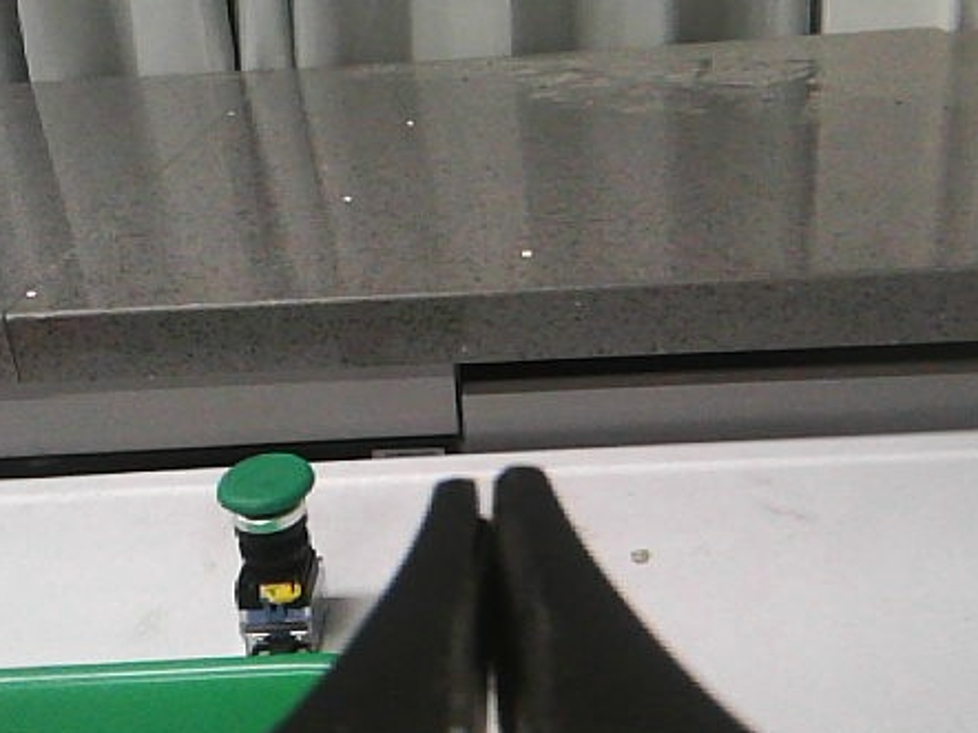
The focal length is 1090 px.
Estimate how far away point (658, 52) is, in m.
1.081
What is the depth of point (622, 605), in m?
0.086
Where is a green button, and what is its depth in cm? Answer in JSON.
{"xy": [268, 483], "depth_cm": 42.9}
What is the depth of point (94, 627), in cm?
47.5
